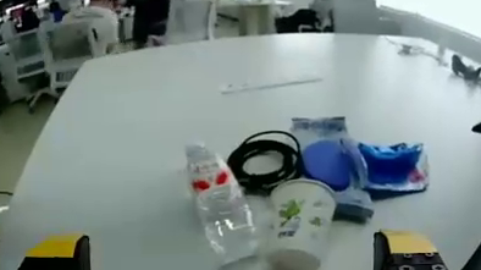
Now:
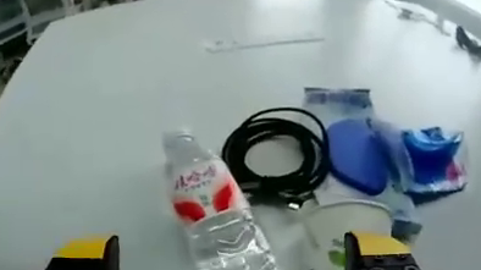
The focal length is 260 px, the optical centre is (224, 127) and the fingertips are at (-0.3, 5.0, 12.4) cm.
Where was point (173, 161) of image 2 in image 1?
[192, 160]
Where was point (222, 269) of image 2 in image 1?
[222, 228]
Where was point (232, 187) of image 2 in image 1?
[228, 174]
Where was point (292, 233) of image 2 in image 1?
[269, 214]
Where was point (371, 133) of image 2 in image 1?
[342, 149]
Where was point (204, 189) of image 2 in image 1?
[211, 174]
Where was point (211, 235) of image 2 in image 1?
[216, 207]
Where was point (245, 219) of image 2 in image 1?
[239, 197]
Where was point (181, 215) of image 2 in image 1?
[195, 189]
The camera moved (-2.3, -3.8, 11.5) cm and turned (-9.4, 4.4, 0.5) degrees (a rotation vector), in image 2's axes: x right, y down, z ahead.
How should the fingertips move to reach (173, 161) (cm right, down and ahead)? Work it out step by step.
Same point in image 1: (192, 160)
Lens distortion: small
Corrected for the turn = (192, 160) rotated by (9.4, -4.4, -0.5) degrees = (172, 118)
Shift in y = 118 − 161 = -43 px
Pixels from centre = 118 − 127 = -9 px
Depth = (focal length × move down − pixels from centre × move ahead) / shift = (260 × (-3.8) − (-9) × 11.5) / (-43) = (-988 − (-103.5)) / (-43) = -884.5 / (-43) = 20.6 cm
Right of the camera = (x − centre x) × depth / focal length = (173 − 224) × 20.6 / 260 = -4.0 cm
Down from the camera = (y − centre y) × depth / focal length = (161 − 127) × 20.6 / 260 = 2.7 cm
Offset = (right, down, depth) − fingertips = (-4.0, 2.7, 20.6) − (-0.3, 5.0, 12.4) = (-3.7, -2.3, 8.2) cm
Between the fingers? no
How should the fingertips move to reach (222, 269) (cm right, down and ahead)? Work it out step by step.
Same point in image 1: (222, 228)
Lens distortion: too large to triangulate
Estimated depth ≈ 15.0 cm
Right of the camera ≈ -0.1 cm
Down from the camera ≈ 9.2 cm
Offset = (right, down, depth) − fingertips = (-0.1, 9.2, 15.0) − (-0.3, 5.0, 12.4) = (0.2, 4.2, 2.6) cm
Between the fingers? no
